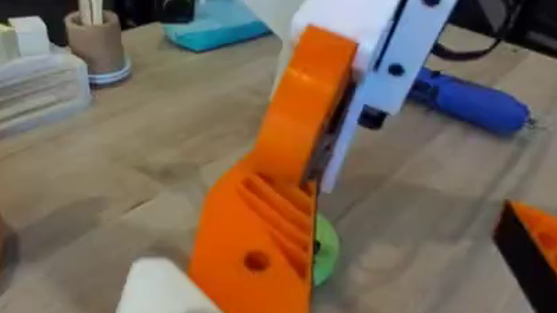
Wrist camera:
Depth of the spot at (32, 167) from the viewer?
Approximately 45.4 cm
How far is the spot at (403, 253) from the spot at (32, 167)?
Approximately 33.6 cm
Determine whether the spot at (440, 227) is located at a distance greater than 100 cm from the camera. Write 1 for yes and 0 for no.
0
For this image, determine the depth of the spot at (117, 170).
Approximately 46.6 cm
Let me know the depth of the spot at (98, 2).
Approximately 59.1 cm
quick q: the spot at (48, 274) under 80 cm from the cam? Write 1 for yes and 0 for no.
1
